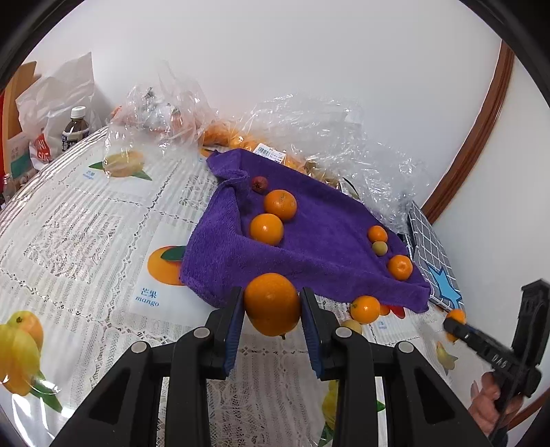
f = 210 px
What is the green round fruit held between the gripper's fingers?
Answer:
The round fruit between the gripper's fingers is orange, not green.
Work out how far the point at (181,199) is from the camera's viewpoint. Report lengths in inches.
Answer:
8.5 inches
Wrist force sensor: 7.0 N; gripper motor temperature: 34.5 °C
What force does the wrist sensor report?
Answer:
The wrist sensor reports a force of 7.0 N.
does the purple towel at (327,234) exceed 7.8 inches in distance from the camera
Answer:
Yes
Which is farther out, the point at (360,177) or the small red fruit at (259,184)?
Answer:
The point at (360,177)
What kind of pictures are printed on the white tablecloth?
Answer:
Colourful fruit
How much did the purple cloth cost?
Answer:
The photo can't tell
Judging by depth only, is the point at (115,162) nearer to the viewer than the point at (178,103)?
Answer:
Yes
